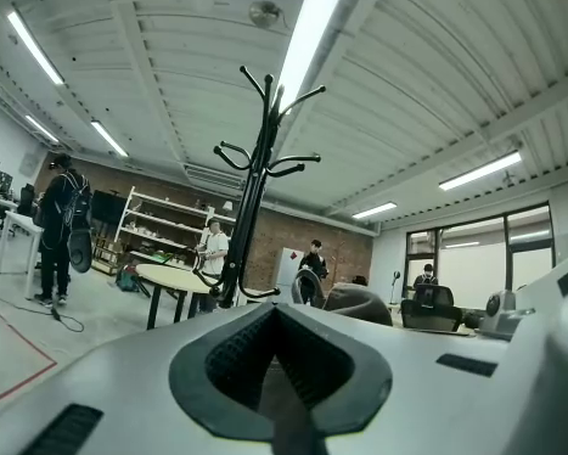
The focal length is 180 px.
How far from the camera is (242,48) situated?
121.5cm

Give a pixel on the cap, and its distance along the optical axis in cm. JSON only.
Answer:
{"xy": [354, 302], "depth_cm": 13.8}

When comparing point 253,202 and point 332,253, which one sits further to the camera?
point 332,253

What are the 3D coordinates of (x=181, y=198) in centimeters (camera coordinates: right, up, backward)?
(-234.9, 64.8, -381.4)

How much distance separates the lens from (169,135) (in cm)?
251.6

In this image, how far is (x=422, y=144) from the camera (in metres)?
1.932

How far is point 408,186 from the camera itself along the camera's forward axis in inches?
116.24

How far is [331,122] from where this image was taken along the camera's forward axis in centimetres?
199.6

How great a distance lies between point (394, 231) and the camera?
4.550 m

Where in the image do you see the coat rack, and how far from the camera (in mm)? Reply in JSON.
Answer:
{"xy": [248, 211], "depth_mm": 458}

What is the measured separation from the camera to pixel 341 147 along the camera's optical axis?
2.431m

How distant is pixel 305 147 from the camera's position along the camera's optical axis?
2.581 meters

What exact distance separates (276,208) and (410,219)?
330.8 centimetres

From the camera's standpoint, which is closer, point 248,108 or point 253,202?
point 253,202

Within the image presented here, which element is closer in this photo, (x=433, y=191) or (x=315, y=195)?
(x=433, y=191)

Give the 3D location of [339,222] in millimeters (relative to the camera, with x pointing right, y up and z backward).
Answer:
(1412, 132, -4560)

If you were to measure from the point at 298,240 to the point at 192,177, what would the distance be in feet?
9.435

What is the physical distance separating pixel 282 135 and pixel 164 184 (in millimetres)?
3164

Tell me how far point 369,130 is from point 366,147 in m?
0.329
